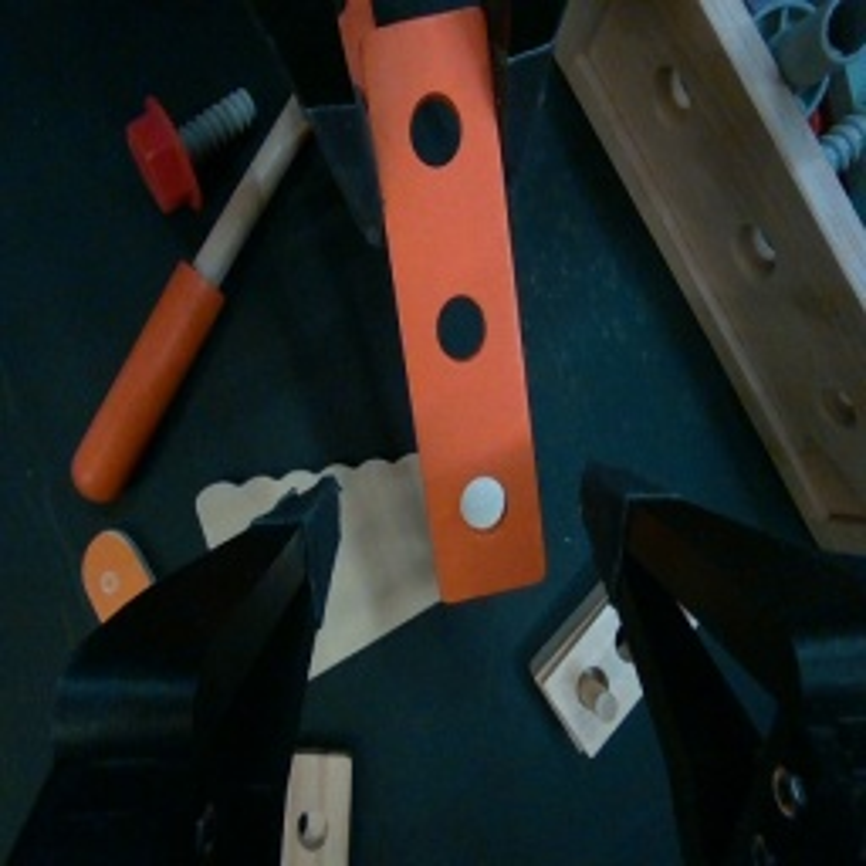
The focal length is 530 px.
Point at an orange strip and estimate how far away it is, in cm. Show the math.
Pixel: (448, 238)
Edges: (399, 312), (517, 298)
Apparent size = √((517 - 399)² + (312 - 298)²) = 119 px
Physical size ≈ 3.1 cm
Distance from the camera = focal length × physical size / apparent size = 530 × 3.1 / 119 = 13.8 cm
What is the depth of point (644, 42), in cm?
18.4
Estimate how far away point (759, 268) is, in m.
0.189
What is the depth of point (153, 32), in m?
0.223
